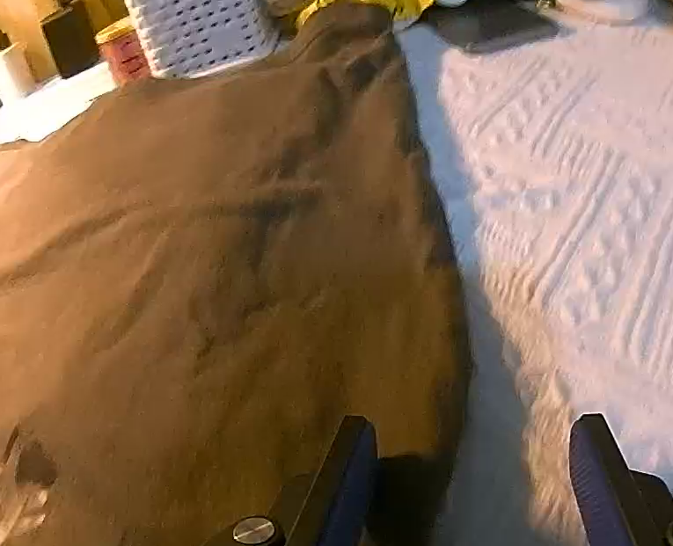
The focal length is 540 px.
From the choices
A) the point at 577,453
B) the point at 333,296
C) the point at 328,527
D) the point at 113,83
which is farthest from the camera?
the point at 113,83

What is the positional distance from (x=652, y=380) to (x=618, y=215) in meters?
0.069

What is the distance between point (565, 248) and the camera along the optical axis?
0.168m

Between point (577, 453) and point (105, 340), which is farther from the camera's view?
point (105, 340)

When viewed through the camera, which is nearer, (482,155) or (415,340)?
(415,340)

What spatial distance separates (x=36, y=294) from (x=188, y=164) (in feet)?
0.313

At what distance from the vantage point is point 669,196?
0.168m

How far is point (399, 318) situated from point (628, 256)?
0.077 meters

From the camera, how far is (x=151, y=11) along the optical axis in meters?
0.351

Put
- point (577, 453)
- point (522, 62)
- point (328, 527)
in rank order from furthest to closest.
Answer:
point (522, 62)
point (577, 453)
point (328, 527)

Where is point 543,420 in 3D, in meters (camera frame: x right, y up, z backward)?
(0.052, -0.038, -0.128)

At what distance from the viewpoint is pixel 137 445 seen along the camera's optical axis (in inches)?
5.86

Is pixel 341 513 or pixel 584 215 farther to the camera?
pixel 584 215

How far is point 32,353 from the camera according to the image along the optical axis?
0.643 ft

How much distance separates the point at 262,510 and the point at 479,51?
0.888ft

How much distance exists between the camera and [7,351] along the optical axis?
20.3cm

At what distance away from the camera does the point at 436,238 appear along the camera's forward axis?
0.181 m

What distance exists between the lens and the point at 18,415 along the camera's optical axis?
0.568 ft

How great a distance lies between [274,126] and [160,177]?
0.200ft

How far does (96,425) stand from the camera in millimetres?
159

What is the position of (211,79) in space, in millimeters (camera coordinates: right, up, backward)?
(-89, 128, -344)

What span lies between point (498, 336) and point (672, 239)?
7.0 centimetres

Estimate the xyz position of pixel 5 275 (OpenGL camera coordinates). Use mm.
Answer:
(-174, 0, -243)
